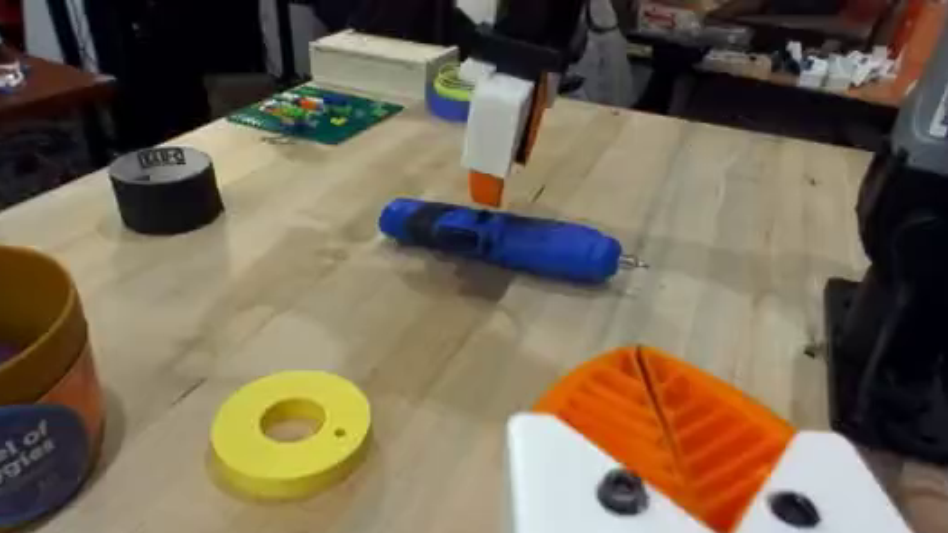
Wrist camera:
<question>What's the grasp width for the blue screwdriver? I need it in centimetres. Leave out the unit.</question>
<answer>4.6</answer>
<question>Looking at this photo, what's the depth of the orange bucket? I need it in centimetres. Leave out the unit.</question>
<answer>29.0</answer>
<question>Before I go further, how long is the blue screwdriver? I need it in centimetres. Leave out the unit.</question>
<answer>23.0</answer>
